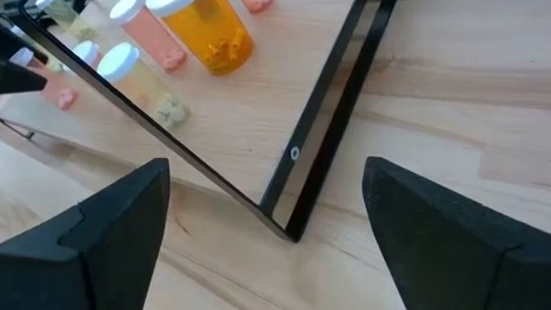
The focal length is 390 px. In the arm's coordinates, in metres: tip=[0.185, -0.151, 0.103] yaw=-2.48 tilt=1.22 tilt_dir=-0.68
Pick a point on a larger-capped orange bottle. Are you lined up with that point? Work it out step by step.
Larger-capped orange bottle: at (205, 13)
Spot straight below the gripper: (382, 299)
Offset right in the image ≈ -0.029 m
Offset up in the image ≈ 0.122 m
Image right, in the arm's axes = (cos(yaw), sin(yaw)) = (cos(-2.48), sin(-2.48)) = (-0.789, -0.614)
Image up, in the arm's axes = (-sin(yaw), cos(yaw)) = (0.614, -0.789)
Move = offset right × image right + offset up × image up = -0.029 × (-0.789, -0.614) + 0.122 × (0.614, -0.789) = (0.098, -0.078) m
New position = tip + move = (0.185, -0.151) + (0.098, -0.078) = (0.283, -0.229) m
Distance to move = √(0.098² + (-0.078)²) = 0.125 m
Lined up (within 0.02 m)? 0.125 ≥ 0.02, so no
